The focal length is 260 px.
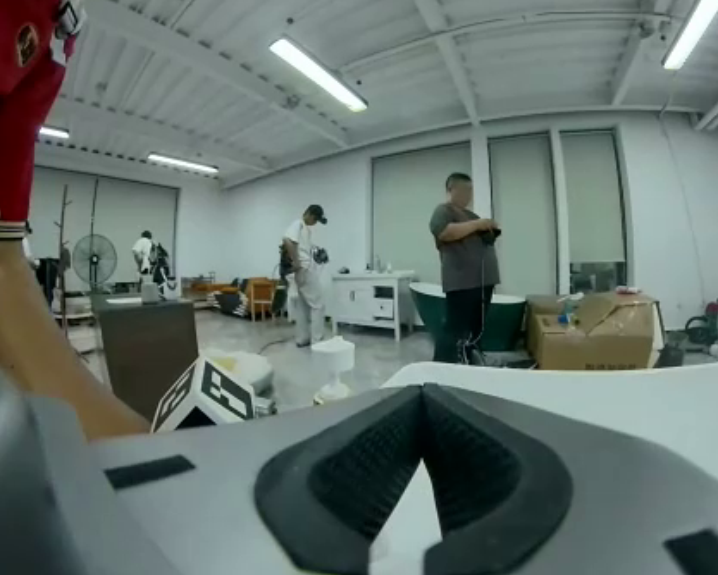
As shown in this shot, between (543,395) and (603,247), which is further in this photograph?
(603,247)

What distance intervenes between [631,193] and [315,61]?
3.598 m

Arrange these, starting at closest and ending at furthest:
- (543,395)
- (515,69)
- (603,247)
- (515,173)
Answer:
(543,395) → (515,69) → (603,247) → (515,173)

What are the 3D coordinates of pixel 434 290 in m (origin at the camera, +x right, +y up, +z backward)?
(0.842, -0.039, -2.836)

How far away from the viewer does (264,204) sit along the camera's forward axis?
509.9 cm

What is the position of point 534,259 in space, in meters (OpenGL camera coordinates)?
(2.133, 0.315, -2.694)

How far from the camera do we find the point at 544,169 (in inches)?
97.94

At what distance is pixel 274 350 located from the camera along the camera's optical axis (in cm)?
305.3

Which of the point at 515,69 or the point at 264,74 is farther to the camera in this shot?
the point at 264,74

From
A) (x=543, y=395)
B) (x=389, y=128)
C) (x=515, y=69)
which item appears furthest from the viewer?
(x=389, y=128)

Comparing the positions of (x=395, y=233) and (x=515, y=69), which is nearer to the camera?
(x=515, y=69)

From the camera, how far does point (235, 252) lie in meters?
5.726

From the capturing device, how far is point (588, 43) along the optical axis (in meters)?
1.137

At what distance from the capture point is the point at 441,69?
2.043 metres

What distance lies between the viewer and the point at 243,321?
4253 mm

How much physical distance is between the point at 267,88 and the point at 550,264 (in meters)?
3.900

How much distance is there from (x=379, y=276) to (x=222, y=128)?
10.617 ft

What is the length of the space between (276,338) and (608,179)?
4.697 metres

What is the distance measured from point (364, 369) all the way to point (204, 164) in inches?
171.91

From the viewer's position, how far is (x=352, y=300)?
11.610ft

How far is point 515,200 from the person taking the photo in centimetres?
275.0

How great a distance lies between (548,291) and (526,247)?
636mm

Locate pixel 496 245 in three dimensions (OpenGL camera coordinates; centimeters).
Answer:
(173.0, 51.9, -294.3)
